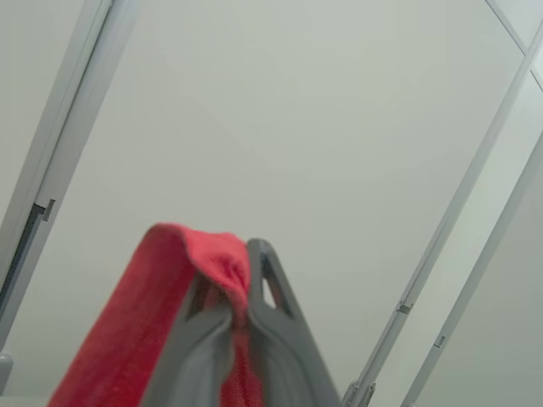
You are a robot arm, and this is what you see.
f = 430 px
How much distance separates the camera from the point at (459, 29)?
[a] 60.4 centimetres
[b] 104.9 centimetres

[b] 104.9 centimetres

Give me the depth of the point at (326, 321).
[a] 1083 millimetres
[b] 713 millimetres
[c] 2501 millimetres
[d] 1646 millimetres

[a] 1083 millimetres

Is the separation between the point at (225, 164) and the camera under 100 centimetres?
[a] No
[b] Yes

[b] Yes

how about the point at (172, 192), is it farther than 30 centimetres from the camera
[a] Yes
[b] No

[a] Yes

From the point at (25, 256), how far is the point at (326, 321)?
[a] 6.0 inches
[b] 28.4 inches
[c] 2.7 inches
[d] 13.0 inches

[b] 28.4 inches

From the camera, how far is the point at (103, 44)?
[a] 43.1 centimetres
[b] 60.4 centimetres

[b] 60.4 centimetres

